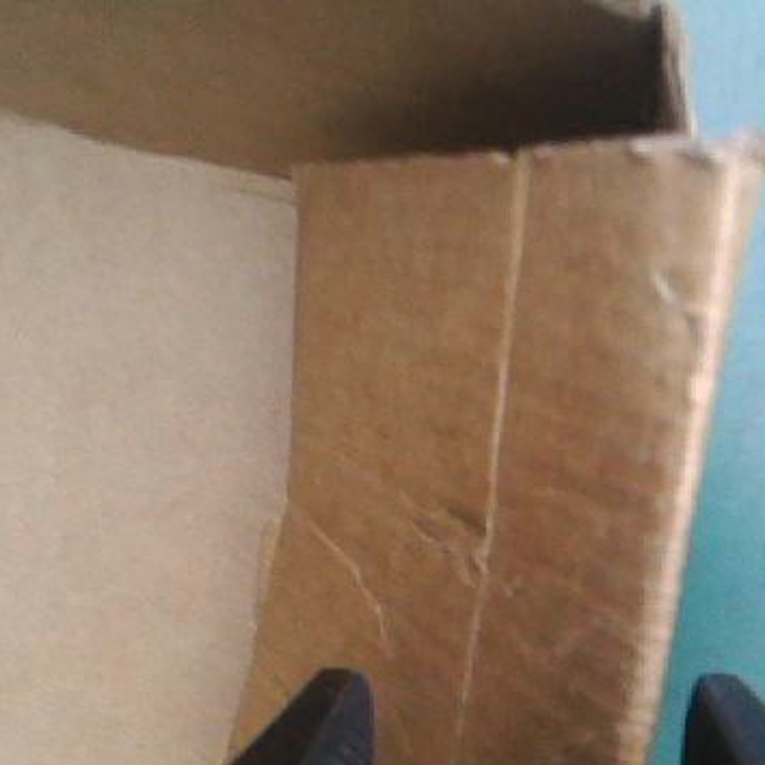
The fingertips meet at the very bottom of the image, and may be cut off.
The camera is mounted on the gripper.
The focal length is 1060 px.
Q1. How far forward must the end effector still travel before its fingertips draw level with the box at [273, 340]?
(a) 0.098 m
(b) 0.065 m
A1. a

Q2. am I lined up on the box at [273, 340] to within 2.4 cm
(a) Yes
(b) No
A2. b

